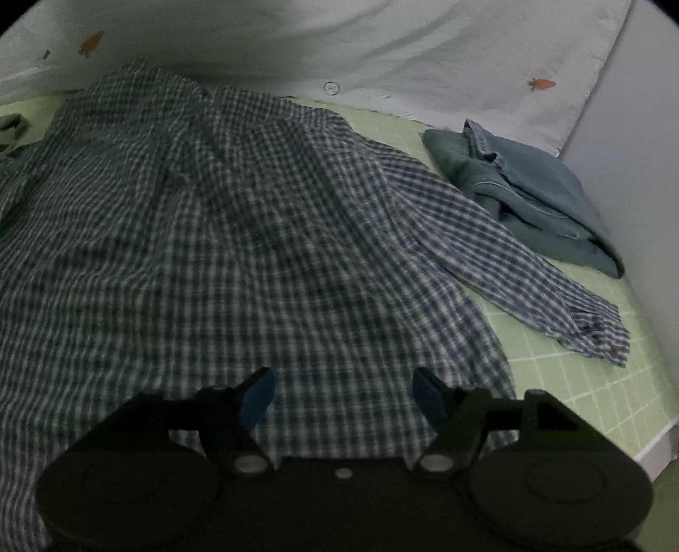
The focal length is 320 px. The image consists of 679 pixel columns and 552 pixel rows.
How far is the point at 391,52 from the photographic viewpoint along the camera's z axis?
41.1 cm

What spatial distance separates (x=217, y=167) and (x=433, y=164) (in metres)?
0.290

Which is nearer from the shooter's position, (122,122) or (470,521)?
(470,521)

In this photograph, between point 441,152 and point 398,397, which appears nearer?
point 398,397

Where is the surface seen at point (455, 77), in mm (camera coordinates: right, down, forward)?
(201, -398, 457)

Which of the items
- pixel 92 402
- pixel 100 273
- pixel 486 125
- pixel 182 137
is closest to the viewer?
pixel 92 402

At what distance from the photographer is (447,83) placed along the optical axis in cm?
46.8

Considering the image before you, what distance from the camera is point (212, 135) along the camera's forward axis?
0.914 feet

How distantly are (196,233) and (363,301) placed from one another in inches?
5.24

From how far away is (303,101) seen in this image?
1.479ft

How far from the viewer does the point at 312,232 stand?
0.826 feet

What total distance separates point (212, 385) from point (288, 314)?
0.068m

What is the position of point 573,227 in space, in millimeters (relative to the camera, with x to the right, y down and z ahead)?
(304, -90, 340)

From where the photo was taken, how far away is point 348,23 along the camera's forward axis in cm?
35.8

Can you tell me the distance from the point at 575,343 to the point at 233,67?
60.3 centimetres

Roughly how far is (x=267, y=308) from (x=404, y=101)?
0.502 meters

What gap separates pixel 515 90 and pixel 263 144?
52.9cm

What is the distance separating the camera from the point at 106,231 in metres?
0.197

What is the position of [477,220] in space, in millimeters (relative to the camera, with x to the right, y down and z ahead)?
(132, -75, 294)

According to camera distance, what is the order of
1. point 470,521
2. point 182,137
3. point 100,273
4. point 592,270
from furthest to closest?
1. point 592,270
2. point 182,137
3. point 100,273
4. point 470,521

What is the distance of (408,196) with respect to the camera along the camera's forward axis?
12.04 inches

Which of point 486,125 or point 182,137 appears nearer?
point 182,137

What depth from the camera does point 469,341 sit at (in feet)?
0.722
